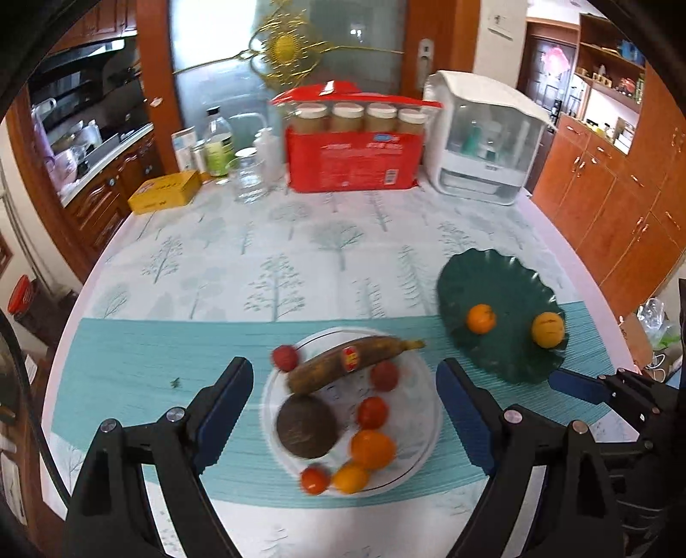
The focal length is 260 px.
Q1. Suppose a life-size photo of the brown banana is scaled to the real-world size of the red box at (329,161). Does it get reduced?
A1. no

Q2. Should I tell someone to clear more table space for the red box at (329,161) than for the dark avocado?
A2. yes

